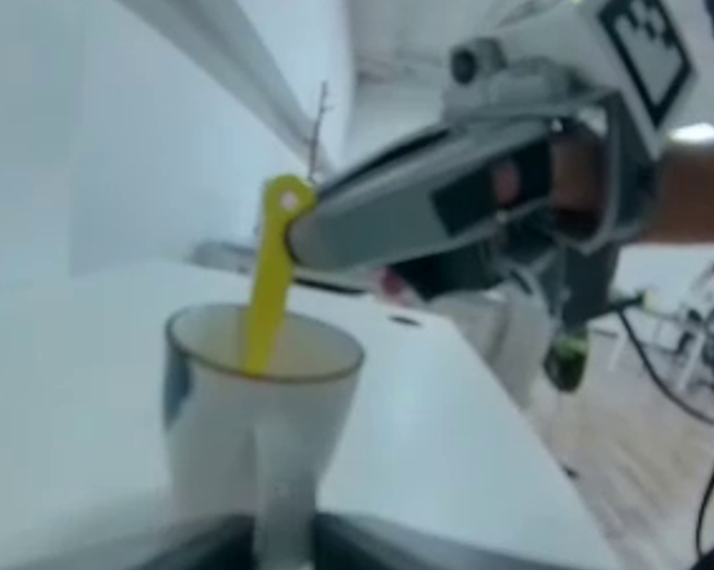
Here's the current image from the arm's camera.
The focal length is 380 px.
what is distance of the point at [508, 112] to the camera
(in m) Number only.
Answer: 0.146
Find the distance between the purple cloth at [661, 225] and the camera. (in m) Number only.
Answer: not in view
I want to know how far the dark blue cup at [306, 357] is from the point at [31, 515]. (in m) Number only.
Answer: no dark blue cup in this image
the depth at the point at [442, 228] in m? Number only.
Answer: 0.137
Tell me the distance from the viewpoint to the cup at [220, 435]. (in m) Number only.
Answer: 0.109
